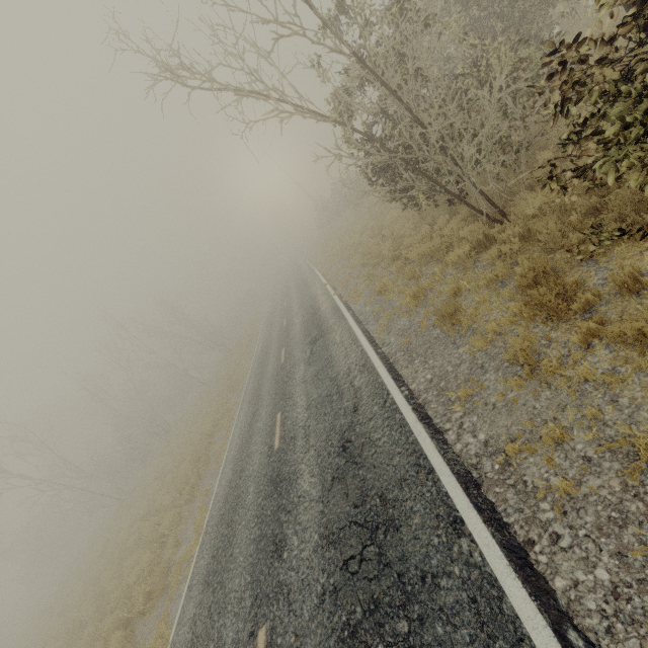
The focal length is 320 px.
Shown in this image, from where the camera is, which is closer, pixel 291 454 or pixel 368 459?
pixel 368 459

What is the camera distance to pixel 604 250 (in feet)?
15.1

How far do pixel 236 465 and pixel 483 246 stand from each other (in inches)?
381

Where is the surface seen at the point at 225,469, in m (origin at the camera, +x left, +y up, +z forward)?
(3.49, -5.14, 11.45)

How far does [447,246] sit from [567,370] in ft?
18.9

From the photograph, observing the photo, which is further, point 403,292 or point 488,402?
point 403,292

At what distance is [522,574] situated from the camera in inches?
114

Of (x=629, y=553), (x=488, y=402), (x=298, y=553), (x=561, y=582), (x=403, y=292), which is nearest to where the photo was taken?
(x=629, y=553)

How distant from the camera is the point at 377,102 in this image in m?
8.38

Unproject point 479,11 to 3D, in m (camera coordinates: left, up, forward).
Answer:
(-4.49, 9.03, 9.37)

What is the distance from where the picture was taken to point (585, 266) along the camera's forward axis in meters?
4.77

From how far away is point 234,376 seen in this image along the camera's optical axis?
74.2 ft

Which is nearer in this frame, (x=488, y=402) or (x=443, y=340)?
(x=488, y=402)

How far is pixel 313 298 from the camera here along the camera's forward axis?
18.5 m

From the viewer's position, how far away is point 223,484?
34.7ft

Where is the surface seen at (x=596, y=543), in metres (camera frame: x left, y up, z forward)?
(-2.31, -1.86, 2.74)

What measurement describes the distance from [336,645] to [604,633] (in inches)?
108

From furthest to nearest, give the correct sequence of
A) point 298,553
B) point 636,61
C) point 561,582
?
1. point 298,553
2. point 636,61
3. point 561,582

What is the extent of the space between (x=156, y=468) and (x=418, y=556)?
26554 mm

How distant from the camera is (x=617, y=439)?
309 centimetres

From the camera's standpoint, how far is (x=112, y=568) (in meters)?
15.1
